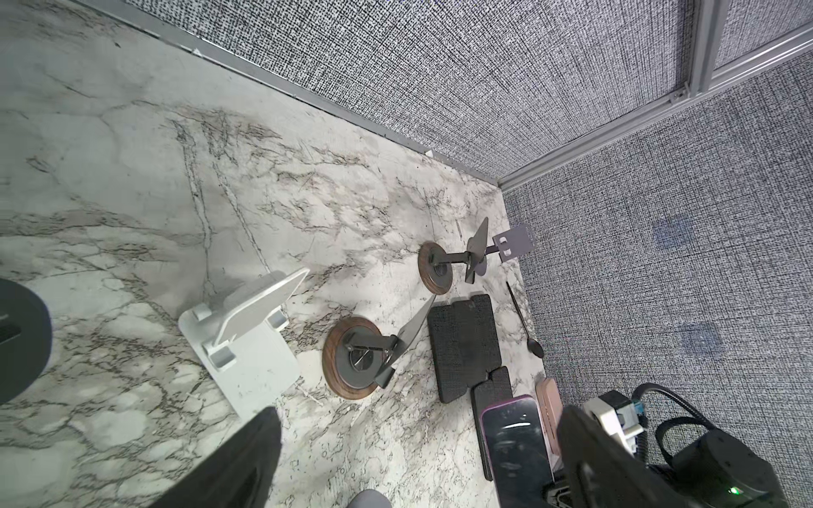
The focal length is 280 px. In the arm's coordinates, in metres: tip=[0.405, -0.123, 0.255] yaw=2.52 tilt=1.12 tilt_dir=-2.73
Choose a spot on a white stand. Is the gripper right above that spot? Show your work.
White stand: pixel (224, 334)
Going straight down, the gripper lands at: (211, 408)
Error right in the image ≈ -0.023 m, ignoring height (the point only appears right of the landing spot because of the viewpoint)
Error up in the image ≈ 0.046 m
Image right, in the arm's axes = (cos(yaw), sin(yaw)) = (cos(2.52), sin(2.52)) = (-0.813, 0.582)
Image up, in the arm's axes = (-sin(yaw), cos(yaw)) = (-0.582, -0.813)
Move = error right * image right + error up * image up = -0.023 * (-0.813, 0.582) + 0.046 * (-0.582, -0.813) = (-0.008, -0.051) m
New position = tip + move = (0.405, -0.123) + (-0.008, -0.051) = (0.397, -0.174) m
Distance to move = sqrt((-0.008)^2 + (-0.051)^2) = 0.052 m
Lined up (within 0.02 m)? 0.052 >= 0.02, so no
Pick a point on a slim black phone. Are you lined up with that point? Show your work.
Slim black phone: pixel (509, 420)
Going straight down, the gripper lands at: (211, 408)
Error right in the image ≈ 0.271 m
Error up in the image ≈ -0.018 m
Image right, in the arm's axes = (cos(yaw), sin(yaw)) = (cos(2.52), sin(2.52)) = (-0.813, 0.582)
Image up, in the arm's axes = (-sin(yaw), cos(yaw)) = (-0.582, -0.813)
Move = error right * image right + error up * image up = 0.271 * (-0.813, 0.582) + (-0.018) * (-0.582, -0.813) = (-0.210, 0.172) m
New position = tip + move = (0.405, -0.123) + (-0.210, 0.172) = (0.195, 0.049) m
Distance to move = sqrt((-0.210)^2 + 0.172^2) = 0.271 m
Lined up (within 0.02 m)? 0.271 >= 0.02, so no
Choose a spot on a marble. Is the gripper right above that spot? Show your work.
Marble: pixel (182, 182)
Going straight down, the gripper lands at: (211, 408)
Error right in the image ≈ -0.070 m
Error up in the image ≈ 0.186 m
Image right, in the arm's axes = (cos(yaw), sin(yaw)) = (cos(2.52), sin(2.52)) = (-0.813, 0.582)
Image up, in the arm's axes = (-sin(yaw), cos(yaw)) = (-0.582, -0.813)
Move = error right * image right + error up * image up = -0.070 * (-0.813, 0.582) + 0.186 * (-0.582, -0.813) = (-0.051, -0.192) m
New position = tip + move = (0.405, -0.123) + (-0.051, -0.192) = (0.354, -0.315) m
Distance to move = sqrt((-0.051)^2 + (-0.192)^2) = 0.199 m
Lined up (within 0.02 m)? 0.199 >= 0.02, so no
